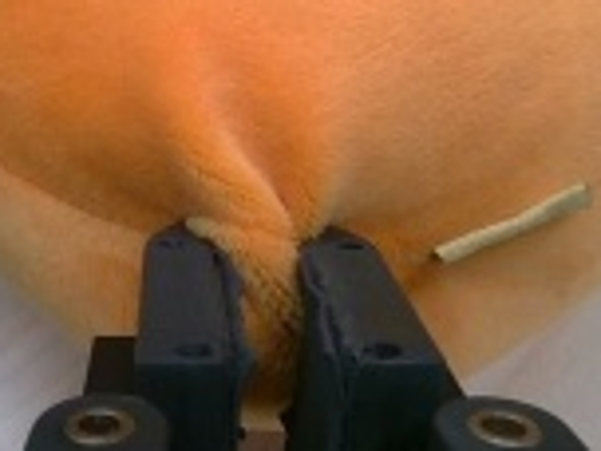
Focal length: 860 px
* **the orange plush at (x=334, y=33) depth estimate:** 0.112 m
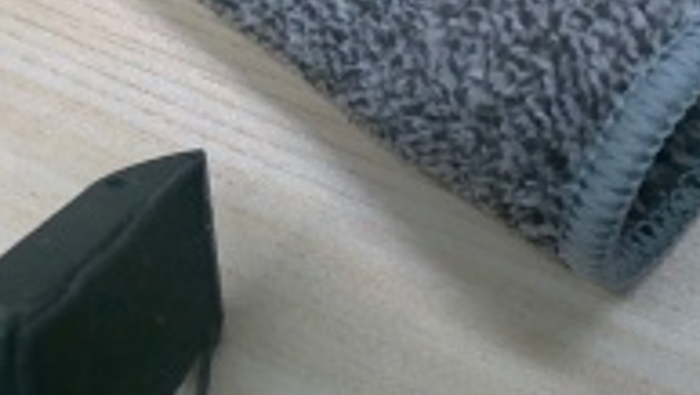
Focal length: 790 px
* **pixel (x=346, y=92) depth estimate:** 0.101 m
